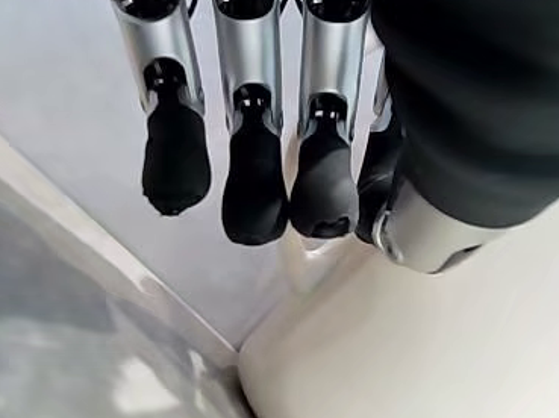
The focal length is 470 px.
Query: In terms of depth, which comes first from the camera: point x=111, y=296 or point x=441, y=70? Reply in plain English.
Result: Point x=441, y=70 sits closer.
Query: What depth would a depth sensor at the camera report for point x=496, y=365, in mm? Reply in plain English.
Result: I'd estimate 128mm.
Query: Find the distance between point x=474, y=274 and the camera. I need it in mm. Reply in plain English.
Result: The depth is 128mm.
Query: As seen in the photo, which lies farther from the camera: point x=464, y=152 or point x=390, y=274? Reply in plain English.
Result: That would be point x=390, y=274.
Query: Estimate the distance from the camera to point x=471, y=391. I need it in mm. Reply in plain English.
Result: Its depth is about 127mm.
Query: How far does point x=496, y=365 sit from point x=441, y=70, in mm? Reply in plain English.
Result: ~98mm
